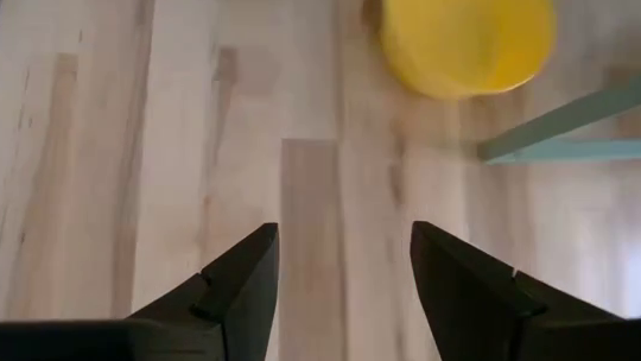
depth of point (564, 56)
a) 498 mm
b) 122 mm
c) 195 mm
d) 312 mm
d
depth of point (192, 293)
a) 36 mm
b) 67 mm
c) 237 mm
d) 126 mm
b
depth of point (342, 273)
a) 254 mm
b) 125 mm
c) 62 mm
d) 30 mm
a
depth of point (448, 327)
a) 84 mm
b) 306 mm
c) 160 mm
a
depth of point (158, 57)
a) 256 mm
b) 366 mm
a
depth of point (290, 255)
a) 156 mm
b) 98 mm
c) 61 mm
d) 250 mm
d
